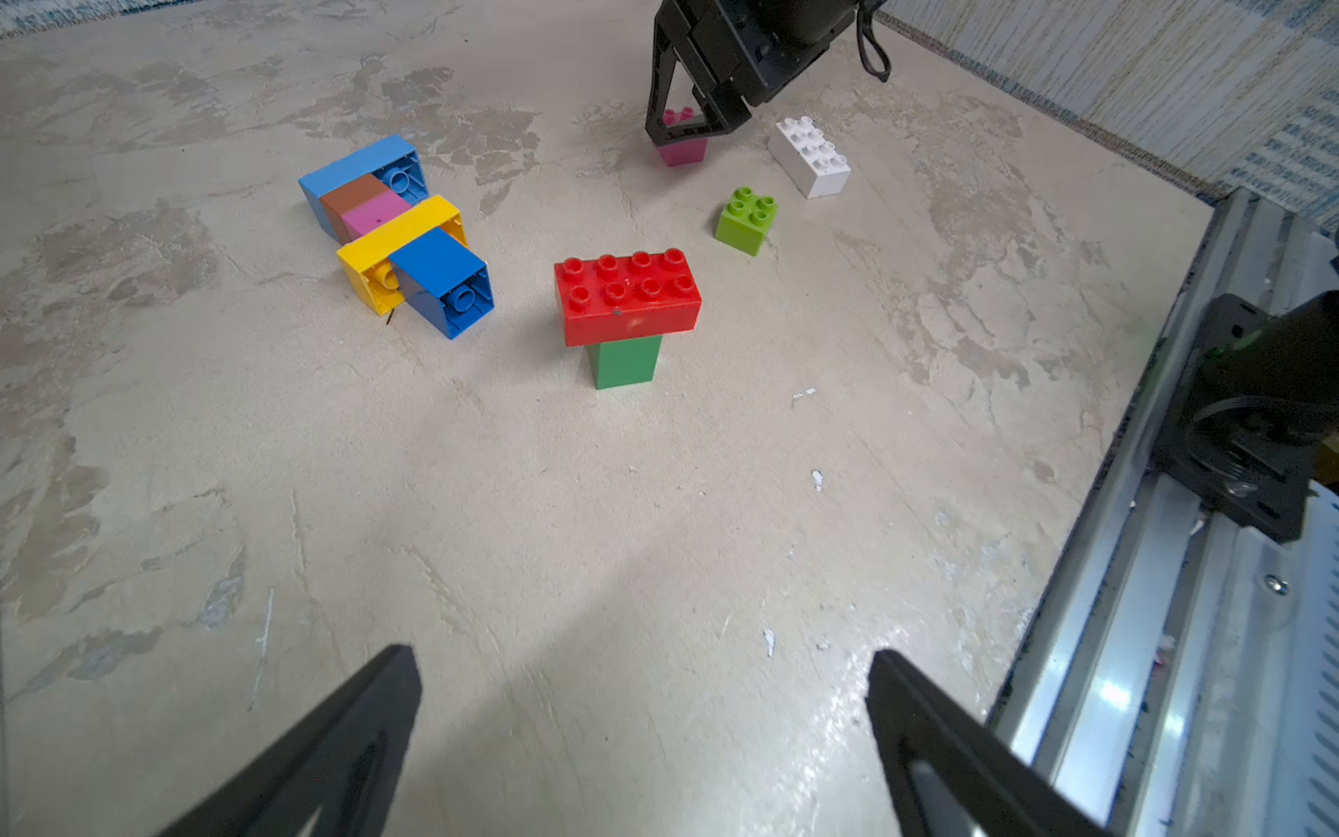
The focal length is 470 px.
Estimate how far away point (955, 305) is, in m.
0.315
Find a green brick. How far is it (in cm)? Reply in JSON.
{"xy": [746, 216], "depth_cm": 30.1}
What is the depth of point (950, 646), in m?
0.203
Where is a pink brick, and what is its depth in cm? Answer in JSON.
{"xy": [388, 204], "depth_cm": 24.9}
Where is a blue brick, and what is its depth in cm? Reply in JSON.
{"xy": [443, 274], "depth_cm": 23.1}
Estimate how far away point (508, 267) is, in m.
0.277
